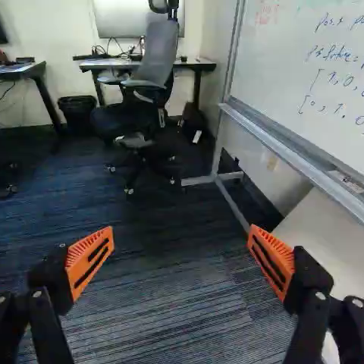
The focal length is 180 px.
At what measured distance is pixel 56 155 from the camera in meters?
1.846

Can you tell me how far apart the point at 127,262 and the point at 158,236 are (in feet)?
0.789

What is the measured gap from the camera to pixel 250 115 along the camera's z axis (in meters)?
0.904

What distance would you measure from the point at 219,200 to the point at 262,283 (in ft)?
2.051

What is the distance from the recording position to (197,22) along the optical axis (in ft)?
6.672

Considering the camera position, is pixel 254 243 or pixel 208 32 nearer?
pixel 254 243

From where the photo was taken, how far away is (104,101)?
2.181 metres

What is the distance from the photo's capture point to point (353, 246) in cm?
63.8

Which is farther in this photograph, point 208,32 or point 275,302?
point 208,32

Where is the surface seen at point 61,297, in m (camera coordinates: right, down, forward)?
(-0.076, 0.072, 0.107)

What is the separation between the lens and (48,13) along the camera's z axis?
1610 millimetres

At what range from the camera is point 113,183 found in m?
1.535

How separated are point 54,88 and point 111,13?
98.9 centimetres

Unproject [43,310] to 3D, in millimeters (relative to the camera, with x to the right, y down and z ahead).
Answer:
(-74, 68, 89)

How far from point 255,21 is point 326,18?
0.363 m

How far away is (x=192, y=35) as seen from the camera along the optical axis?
2093 mm

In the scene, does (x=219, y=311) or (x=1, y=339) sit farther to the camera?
(x=219, y=311)
